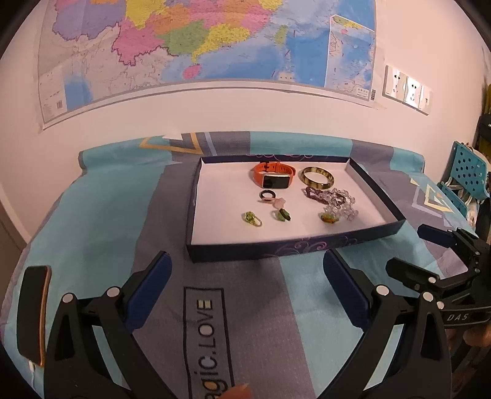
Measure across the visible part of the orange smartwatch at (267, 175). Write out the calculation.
Physical size ≈ 6.4 cm
Edge pixels: (253, 175), (294, 175)
Apparent size = 294 - 253 = 41 px
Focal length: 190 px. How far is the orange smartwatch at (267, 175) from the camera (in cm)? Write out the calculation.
Depth = focal length * physical size / apparent size = 190 * 6.4 / 41 = 29.7 cm
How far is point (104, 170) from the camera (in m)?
0.34
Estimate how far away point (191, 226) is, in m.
0.20
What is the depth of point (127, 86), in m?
0.29
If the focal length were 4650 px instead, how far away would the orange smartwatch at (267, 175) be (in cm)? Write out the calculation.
Depth = focal length * physical size / apparent size = 4650 * 6.4 / 41 = 725.9 cm
